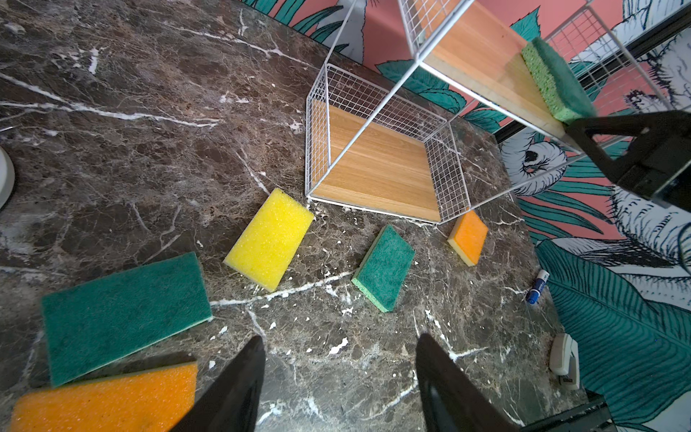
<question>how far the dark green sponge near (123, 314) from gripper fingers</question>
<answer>23.8 centimetres</answer>
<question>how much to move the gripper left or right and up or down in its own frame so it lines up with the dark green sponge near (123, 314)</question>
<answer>19.5 centimetres left, 9.4 centimetres down</answer>
